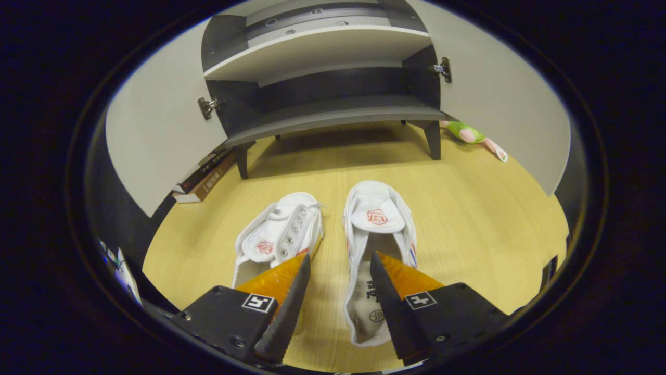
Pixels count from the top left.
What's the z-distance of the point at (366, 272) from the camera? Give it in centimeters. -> 15.6 centimeters.
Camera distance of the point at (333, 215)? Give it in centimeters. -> Maybe 24.8 centimeters.
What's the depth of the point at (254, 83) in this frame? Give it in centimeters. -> Maybe 37.8 centimeters.
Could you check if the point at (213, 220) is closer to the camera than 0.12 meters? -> no
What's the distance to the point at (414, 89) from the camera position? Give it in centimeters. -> Around 33.4 centimeters.
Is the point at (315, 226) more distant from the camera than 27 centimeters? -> no
